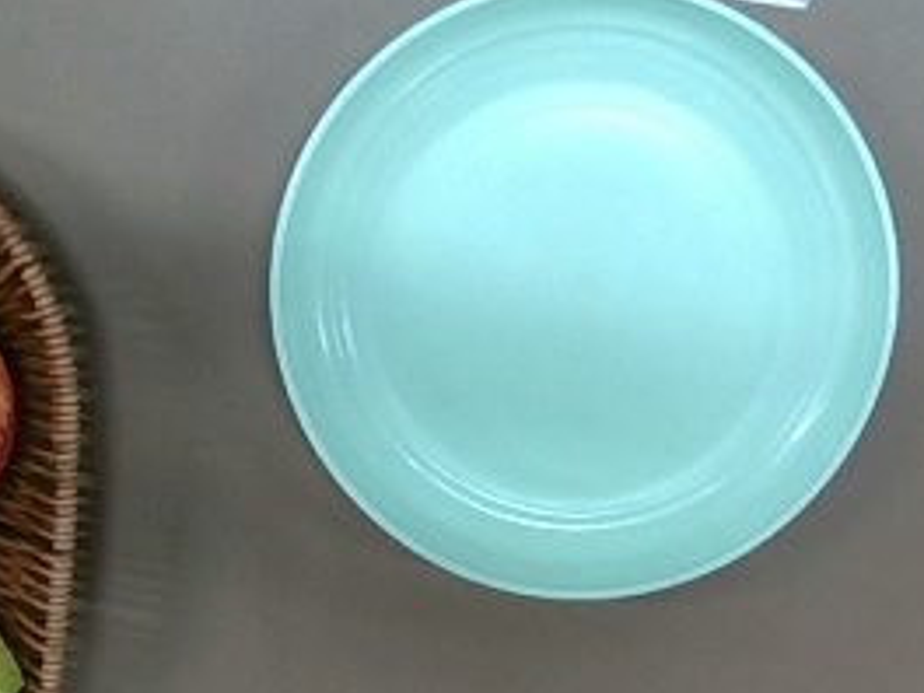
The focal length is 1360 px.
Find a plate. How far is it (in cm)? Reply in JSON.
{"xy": [582, 271], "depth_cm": 44.6}
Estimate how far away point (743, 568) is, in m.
0.48
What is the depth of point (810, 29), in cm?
42.9
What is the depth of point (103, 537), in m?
0.47
